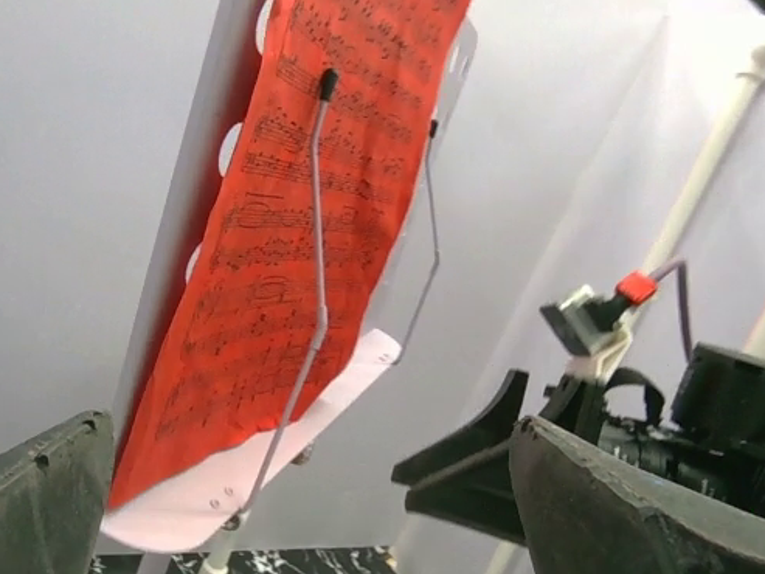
Estimate how much forward motion is left before the fingertips draw level with the red page. 20.5 centimeters
With respect to the gripper, is the red page located on the left or on the right? right
